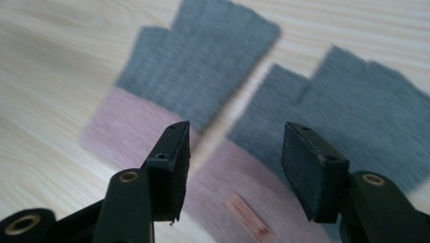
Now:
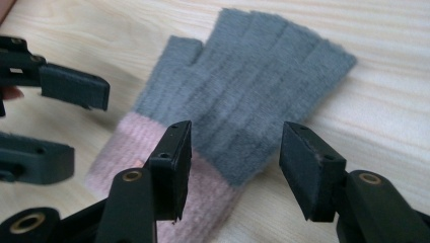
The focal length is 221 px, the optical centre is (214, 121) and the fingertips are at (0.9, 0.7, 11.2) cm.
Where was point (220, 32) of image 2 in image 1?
[181, 15]
